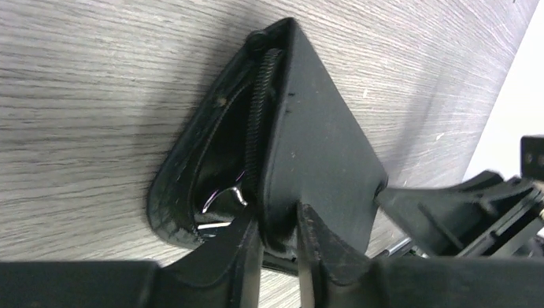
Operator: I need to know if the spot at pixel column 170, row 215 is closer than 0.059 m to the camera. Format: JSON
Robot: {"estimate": false}
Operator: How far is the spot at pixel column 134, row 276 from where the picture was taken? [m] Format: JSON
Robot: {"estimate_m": 0.040}
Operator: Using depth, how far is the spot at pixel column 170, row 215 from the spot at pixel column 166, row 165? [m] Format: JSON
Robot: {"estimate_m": 0.021}
